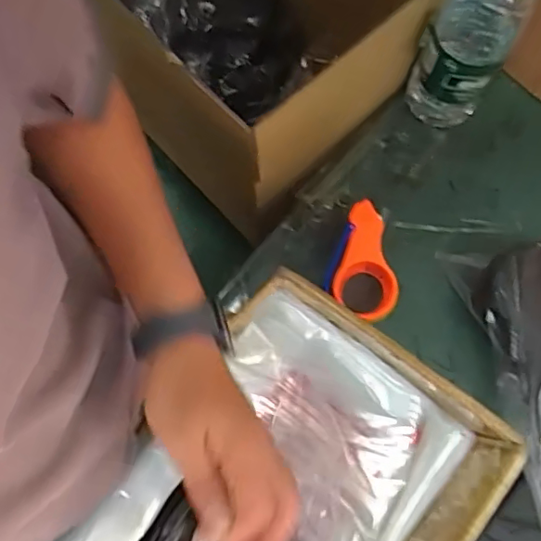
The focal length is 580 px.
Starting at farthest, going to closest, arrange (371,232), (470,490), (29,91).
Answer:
(371,232) > (470,490) > (29,91)

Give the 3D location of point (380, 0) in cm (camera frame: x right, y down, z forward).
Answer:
(16.5, -40.2, 85.2)

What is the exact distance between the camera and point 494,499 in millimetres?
532

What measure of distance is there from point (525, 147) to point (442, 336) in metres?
0.307

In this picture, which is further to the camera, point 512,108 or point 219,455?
point 512,108

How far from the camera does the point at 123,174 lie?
1.323 feet

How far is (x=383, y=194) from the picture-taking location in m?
0.817

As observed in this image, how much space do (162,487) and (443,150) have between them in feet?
1.908

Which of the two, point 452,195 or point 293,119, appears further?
point 452,195

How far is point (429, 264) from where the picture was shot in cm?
80.7

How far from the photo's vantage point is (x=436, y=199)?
815mm

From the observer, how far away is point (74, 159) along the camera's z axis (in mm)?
395

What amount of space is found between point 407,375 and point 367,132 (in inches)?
14.59

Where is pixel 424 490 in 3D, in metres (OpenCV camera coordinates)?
(0.173, 0.247, 0.642)

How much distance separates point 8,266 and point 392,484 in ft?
1.701

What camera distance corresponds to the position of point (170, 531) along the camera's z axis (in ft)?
1.589

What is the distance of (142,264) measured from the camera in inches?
16.78

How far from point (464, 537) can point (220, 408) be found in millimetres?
305

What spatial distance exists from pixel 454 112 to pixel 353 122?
14.3cm

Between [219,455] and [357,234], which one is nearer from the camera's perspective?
[219,455]

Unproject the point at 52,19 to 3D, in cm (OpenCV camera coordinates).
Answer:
(-11.4, -13.1, 30.7)

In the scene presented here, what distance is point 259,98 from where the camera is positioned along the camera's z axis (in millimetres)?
990

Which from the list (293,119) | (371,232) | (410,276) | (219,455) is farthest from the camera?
(410,276)
